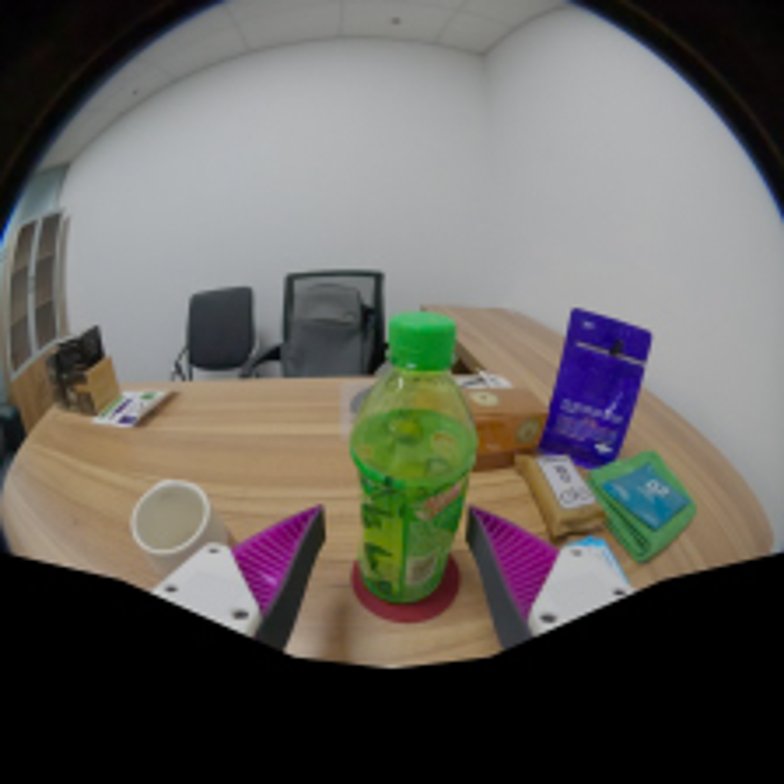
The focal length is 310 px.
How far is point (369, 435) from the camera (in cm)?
13.0
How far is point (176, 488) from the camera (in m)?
0.184
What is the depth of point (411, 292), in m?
1.563
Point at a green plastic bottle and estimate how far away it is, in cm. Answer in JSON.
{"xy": [414, 435], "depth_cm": 12.2}
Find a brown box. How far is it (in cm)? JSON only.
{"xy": [509, 421], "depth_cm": 31.5}
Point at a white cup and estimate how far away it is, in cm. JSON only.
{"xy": [173, 519], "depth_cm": 18.6}
